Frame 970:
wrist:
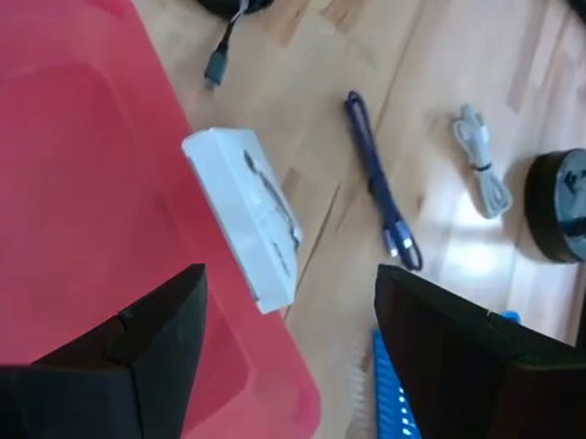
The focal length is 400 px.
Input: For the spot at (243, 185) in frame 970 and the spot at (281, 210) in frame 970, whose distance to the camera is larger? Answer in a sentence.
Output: That's the spot at (281, 210) in frame 970.
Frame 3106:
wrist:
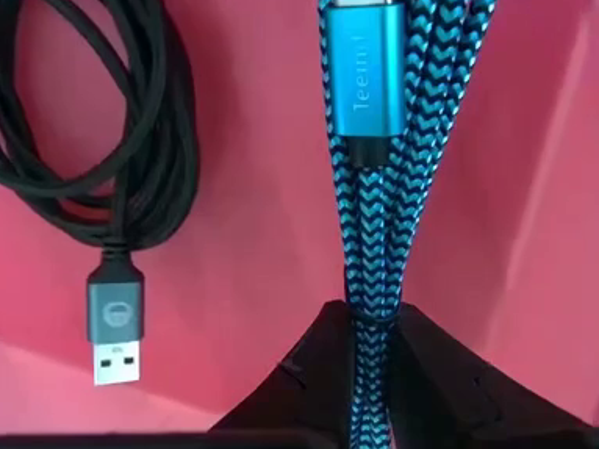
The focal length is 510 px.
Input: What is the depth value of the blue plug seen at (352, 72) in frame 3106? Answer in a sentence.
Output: I'd estimate 0.066 m.
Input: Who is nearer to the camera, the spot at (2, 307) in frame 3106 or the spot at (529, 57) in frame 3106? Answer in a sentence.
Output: Pretty sure it's the spot at (529, 57) in frame 3106.
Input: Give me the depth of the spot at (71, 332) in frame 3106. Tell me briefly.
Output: Close to 0.192 m.
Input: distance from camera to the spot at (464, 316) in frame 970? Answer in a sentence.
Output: Its depth is about 0.075 m.
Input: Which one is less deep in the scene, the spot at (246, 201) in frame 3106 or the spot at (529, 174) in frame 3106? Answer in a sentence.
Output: It's the spot at (529, 174) in frame 3106.
